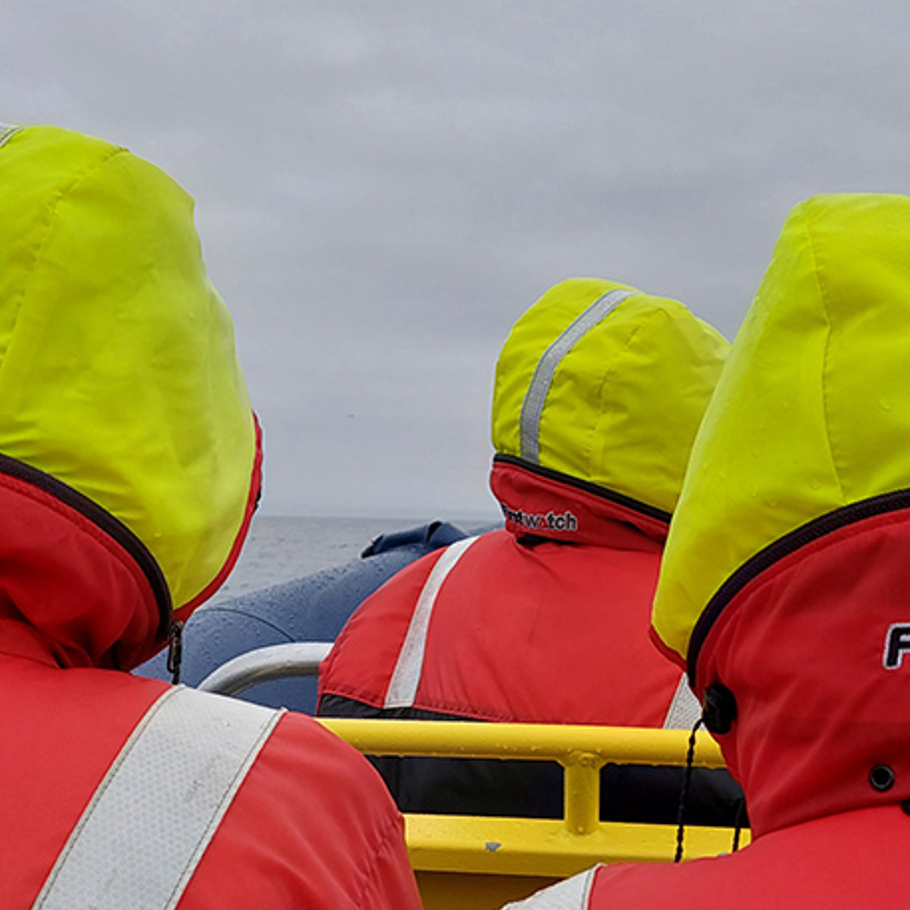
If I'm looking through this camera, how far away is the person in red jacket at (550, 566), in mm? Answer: About 1818 mm.
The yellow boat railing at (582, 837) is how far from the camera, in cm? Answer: About 133.2 cm.
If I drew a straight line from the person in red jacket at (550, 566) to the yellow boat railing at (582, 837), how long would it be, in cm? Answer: About 52.9 cm.
